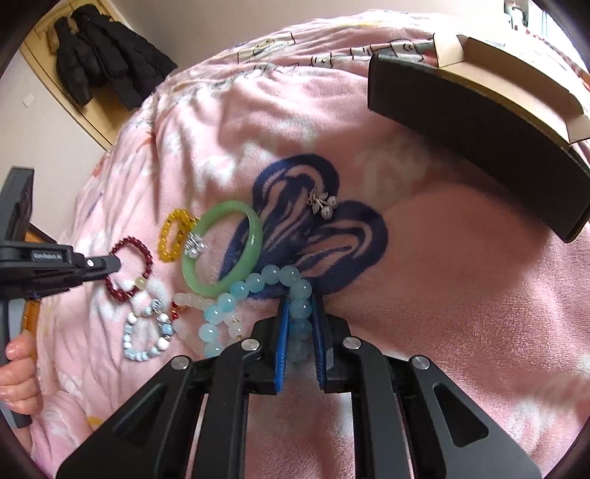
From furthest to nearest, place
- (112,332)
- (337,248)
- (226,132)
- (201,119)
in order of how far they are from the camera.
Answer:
(201,119)
(226,132)
(112,332)
(337,248)

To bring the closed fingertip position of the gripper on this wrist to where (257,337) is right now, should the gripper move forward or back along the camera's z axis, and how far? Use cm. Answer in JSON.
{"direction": "back", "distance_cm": 4.4}

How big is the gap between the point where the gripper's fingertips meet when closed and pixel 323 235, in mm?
45

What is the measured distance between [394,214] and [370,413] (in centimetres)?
10.5

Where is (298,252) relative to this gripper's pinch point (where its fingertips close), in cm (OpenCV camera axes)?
(-0.1, -3.1, 0.9)

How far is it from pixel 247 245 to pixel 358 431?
121 millimetres

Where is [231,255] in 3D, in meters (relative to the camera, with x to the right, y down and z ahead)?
(-0.045, 0.008, 0.149)

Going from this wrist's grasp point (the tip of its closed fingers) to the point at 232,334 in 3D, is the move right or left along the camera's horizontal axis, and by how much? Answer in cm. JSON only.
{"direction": "left", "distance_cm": 3.9}

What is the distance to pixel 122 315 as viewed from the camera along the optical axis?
6.35 inches

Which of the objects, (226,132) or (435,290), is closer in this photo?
(435,290)

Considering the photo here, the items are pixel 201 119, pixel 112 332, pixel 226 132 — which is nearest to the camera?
pixel 112 332

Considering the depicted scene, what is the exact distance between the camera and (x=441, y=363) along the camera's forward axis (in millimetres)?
76

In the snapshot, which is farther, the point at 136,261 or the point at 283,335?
the point at 136,261

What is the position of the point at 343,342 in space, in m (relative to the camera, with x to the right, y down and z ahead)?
(0.017, 0.036, 0.076)

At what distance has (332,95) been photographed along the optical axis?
0.19 metres

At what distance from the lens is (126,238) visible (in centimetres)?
20.2

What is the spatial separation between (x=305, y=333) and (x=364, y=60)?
0.988 ft

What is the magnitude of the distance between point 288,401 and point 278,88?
11.61 inches

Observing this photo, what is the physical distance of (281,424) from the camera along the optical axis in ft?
0.28

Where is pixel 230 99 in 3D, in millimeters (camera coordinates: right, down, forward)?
(-93, -199, 259)

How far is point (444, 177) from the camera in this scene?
0.11m

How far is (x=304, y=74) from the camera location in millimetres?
235

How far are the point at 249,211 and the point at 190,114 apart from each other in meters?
0.26

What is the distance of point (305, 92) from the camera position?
0.21 m

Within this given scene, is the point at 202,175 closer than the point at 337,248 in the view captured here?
No

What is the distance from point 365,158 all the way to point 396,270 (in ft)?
0.26

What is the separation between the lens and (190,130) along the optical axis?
0.814 feet
